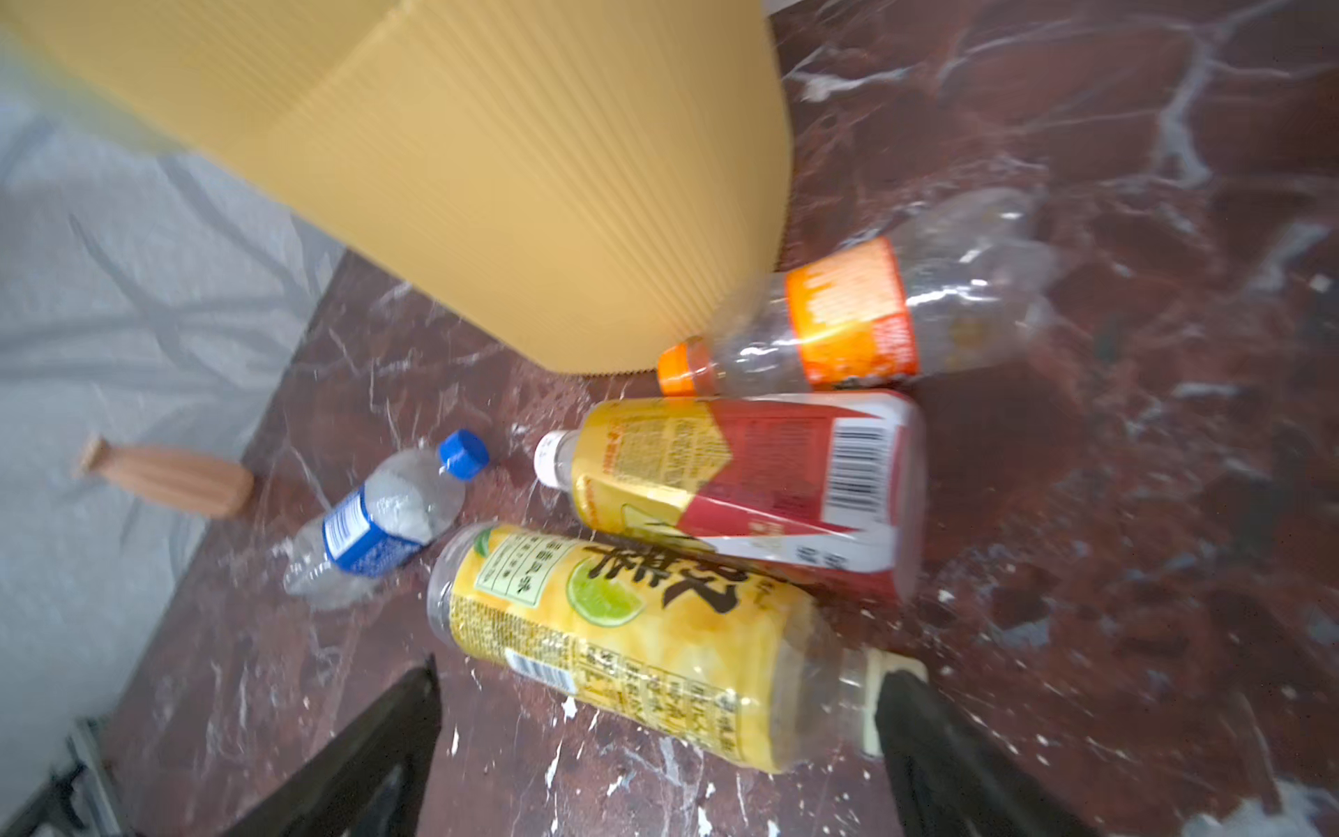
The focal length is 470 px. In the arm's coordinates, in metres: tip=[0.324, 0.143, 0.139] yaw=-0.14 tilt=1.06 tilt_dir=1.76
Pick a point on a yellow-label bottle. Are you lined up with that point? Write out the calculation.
Yellow-label bottle: at (690, 643)
Where the gripper would land if lowered straight down: (763, 694)
Offset right in the picture ≈ -0.023 m
Offset up in the picture ≈ 0.016 m
Picture right, in the arm's axes = (cos(yaw), sin(yaw)) = (cos(-0.14), sin(-0.14)) = (0.990, -0.140)
Picture up, in the arm's axes = (-sin(yaw), cos(yaw)) = (0.140, 0.990)
Move = offset right × picture right + offset up × picture up = -0.023 × (0.990, -0.140) + 0.016 × (0.140, 0.990) = (-0.021, 0.019) m
New position = tip + move = (0.324, 0.143) + (-0.021, 0.019) = (0.303, 0.162) m
Distance to move = √((-0.021)² + 0.019²) = 0.028 m
Lined up (within 0.02 m)? 0.028 ≥ 0.02, so no
